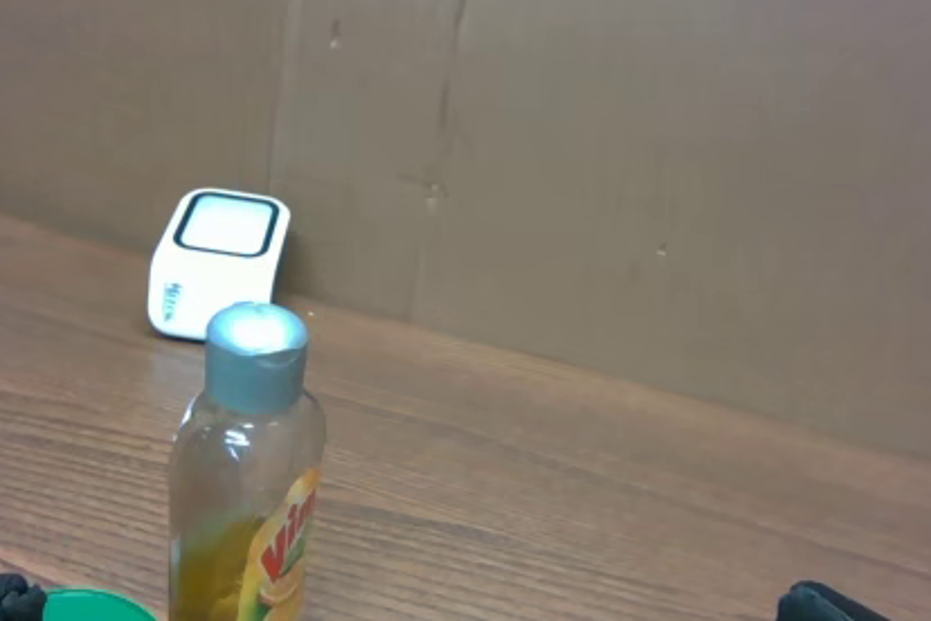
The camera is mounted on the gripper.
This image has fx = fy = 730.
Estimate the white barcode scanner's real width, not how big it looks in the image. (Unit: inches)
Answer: 3.5 inches
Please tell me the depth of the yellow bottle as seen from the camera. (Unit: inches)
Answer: 8.8 inches
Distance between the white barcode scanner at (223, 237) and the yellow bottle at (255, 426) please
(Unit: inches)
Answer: 14.7 inches
